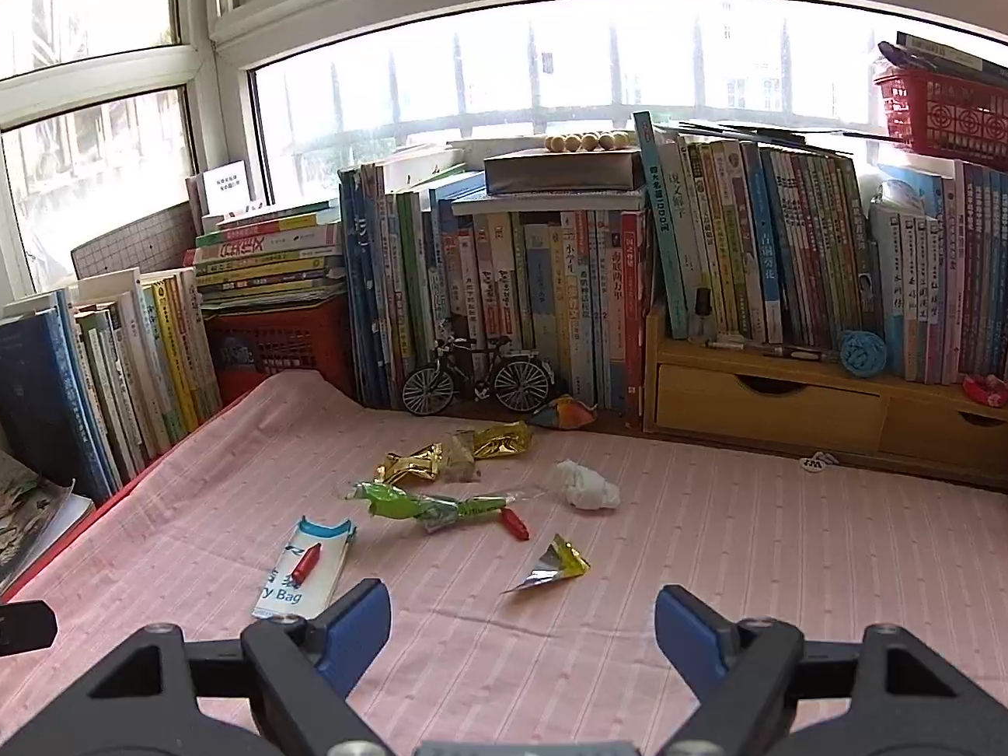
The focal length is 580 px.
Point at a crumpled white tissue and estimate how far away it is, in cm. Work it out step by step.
Location: (587, 487)
Edge pixels: (556, 475), (618, 506)
Apparent size = √((618 - 556)² + (506 - 475)²) = 69 px
Actual size ≈ 6.4 cm
Depth = focal length × actual size / apparent size = 580 × 6.4 / 69 = 53.8 cm
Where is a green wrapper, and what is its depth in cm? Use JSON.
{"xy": [423, 506], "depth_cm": 49.7}
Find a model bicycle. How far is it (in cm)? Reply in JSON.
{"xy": [477, 379], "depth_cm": 69.6}
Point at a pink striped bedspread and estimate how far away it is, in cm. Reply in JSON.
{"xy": [769, 547], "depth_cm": 45.8}
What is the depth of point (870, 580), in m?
0.411
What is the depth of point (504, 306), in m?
0.656
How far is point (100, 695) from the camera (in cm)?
6.3
